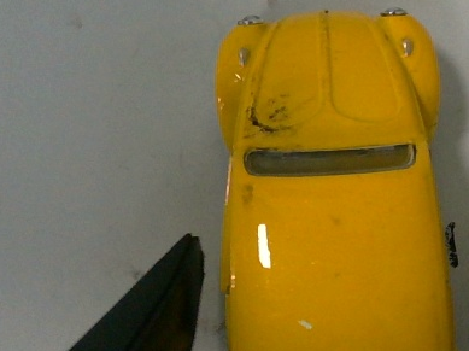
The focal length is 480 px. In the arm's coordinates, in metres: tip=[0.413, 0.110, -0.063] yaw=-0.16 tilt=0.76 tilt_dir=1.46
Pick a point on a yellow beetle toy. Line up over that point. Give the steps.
Yellow beetle toy: pixel (332, 186)
Going straight down, the gripper lands at: (334, 238)
Offset right in the image ≈ -0.001 m
Offset up in the image ≈ 0.009 m
Image right, in the arm's axes = (cos(yaw), sin(yaw)) = (cos(-0.16), sin(-0.16)) = (0.987, -0.159)
Image up, in the arm's axes = (-sin(yaw), cos(yaw)) = (0.159, 0.987)
Move = offset right × image right + offset up × image up = -0.001 × (0.987, -0.159) + 0.009 × (0.159, 0.987) = (0.000, 0.009) m
New position = tip + move = (0.413, 0.110) + (0.000, 0.009) = (0.413, 0.119) m
Length of the move = √(0.000² + 0.009²) = 0.009 m
Lined up before moving (within 0.02 m)? 0.009 < 0.02, so yes
